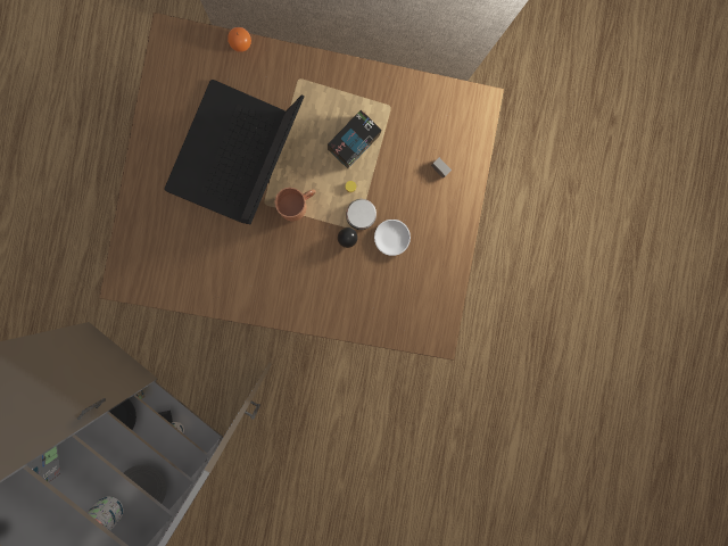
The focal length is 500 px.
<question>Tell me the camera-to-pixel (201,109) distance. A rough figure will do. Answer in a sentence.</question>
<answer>Pixel (201,109) sits 5ft from the camera.</answer>
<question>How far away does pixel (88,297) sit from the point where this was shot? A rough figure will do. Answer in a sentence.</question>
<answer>The range from the camera to pixel (88,297) is 7ft.</answer>
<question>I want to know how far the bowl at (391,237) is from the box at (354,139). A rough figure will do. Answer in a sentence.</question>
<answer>The distance from the bowl at (391,237) to the box at (354,139) is 1ft.</answer>
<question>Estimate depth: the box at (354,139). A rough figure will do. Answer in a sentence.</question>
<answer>The distance from the camera to the box at (354,139) is 4ft.</answer>
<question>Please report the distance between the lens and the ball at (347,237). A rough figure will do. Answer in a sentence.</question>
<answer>The range from the camera to the ball at (347,237) is 4ft.</answer>
